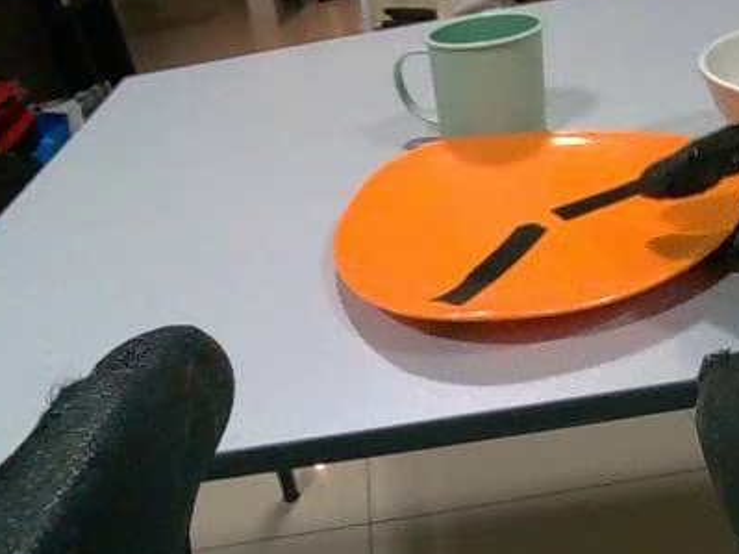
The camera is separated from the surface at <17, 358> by 428 mm.
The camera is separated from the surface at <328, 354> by 371 mm.
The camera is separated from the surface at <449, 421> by 319 mm.
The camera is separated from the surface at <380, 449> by 326 mm.
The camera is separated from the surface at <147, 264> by 493 mm.
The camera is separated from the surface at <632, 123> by 544 mm.
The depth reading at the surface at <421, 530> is 1071 mm.
